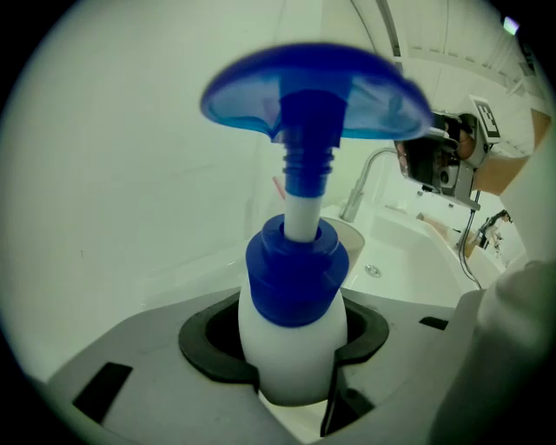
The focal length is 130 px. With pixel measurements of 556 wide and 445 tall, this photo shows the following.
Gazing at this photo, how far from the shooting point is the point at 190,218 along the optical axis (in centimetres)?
31.9

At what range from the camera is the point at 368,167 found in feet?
1.160

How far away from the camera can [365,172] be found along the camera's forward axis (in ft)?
1.207

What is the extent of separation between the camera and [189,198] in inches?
11.70

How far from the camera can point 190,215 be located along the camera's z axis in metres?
0.316

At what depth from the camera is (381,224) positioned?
1.956 feet

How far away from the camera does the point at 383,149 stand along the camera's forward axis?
30.7cm

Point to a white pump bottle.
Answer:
(294,339)
